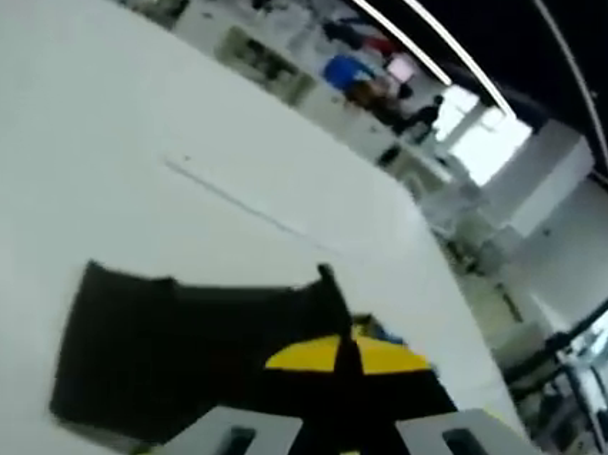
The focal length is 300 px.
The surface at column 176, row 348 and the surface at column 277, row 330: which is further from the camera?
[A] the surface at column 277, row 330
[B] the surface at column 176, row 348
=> A
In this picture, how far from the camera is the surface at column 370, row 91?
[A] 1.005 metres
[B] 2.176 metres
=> B
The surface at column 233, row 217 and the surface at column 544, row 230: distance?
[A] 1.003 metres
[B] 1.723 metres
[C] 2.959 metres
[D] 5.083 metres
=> D
